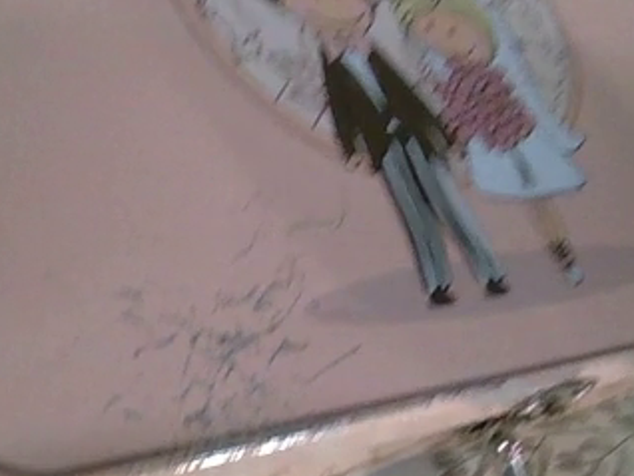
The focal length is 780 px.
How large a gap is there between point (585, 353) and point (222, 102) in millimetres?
89

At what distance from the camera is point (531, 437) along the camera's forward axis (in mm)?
259

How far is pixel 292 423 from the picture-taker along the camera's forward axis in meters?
0.12

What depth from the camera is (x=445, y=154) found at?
175 millimetres

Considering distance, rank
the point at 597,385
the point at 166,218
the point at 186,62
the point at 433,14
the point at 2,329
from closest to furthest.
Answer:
the point at 2,329 → the point at 166,218 → the point at 186,62 → the point at 597,385 → the point at 433,14

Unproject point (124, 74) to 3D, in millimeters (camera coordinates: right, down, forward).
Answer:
(-36, -30, 145)

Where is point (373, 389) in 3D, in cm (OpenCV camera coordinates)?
(1.0, 2.6, 13.3)

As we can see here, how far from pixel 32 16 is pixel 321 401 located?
0.09 meters

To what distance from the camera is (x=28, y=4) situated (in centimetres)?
14.3

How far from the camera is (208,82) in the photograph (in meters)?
0.15

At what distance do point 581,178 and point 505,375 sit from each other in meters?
0.07

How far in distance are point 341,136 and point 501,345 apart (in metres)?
0.05

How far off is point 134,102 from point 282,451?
0.223 ft

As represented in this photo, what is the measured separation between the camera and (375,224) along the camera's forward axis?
155 millimetres

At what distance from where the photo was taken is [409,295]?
149 millimetres

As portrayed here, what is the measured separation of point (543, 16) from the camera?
22.4 cm

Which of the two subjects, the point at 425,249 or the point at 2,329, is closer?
the point at 2,329

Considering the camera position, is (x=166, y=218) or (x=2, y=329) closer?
(x=2, y=329)

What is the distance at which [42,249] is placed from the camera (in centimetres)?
11.8

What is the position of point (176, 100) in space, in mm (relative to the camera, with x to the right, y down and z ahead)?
(-27, -26, 148)

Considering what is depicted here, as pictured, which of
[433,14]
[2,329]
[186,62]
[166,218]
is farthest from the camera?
[433,14]

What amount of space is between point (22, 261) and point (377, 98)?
89 mm
